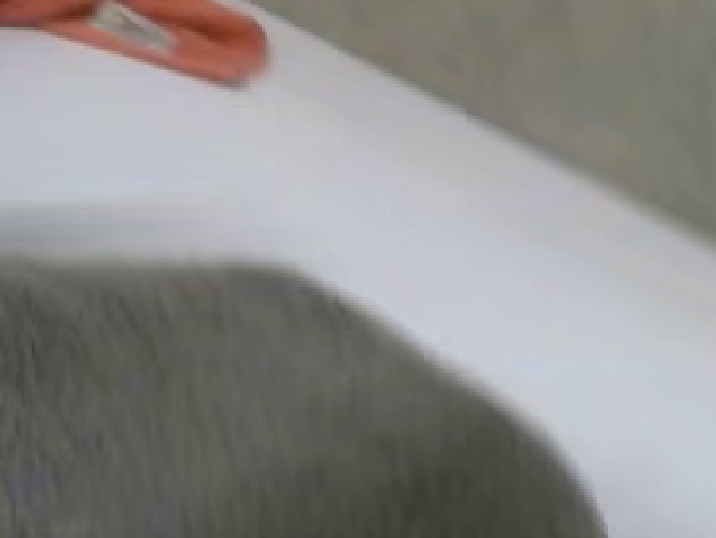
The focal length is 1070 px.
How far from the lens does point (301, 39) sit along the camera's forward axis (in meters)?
0.866

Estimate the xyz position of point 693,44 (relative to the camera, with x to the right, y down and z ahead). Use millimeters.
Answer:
(223, -149, 682)

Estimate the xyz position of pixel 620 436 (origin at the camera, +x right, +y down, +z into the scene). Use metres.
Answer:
(0.098, 0.062, 0.398)

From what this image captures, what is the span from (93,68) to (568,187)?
1.022 feet

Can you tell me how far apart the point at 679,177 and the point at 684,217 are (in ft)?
0.091

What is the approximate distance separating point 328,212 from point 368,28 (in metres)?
0.382

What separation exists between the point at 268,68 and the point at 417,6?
0.156m

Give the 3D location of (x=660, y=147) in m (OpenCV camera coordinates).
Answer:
(0.206, -0.082, 0.707)

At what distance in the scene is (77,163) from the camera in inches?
18.75

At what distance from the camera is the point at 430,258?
1.656ft

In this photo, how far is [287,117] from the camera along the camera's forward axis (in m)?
0.638

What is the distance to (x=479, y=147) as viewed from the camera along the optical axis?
2.388ft

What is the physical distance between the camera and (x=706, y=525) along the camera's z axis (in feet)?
1.175

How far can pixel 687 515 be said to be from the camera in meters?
0.362

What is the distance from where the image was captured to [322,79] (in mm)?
759

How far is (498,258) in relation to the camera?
532 millimetres

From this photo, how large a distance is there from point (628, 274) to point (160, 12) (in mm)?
349

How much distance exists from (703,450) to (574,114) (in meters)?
0.385
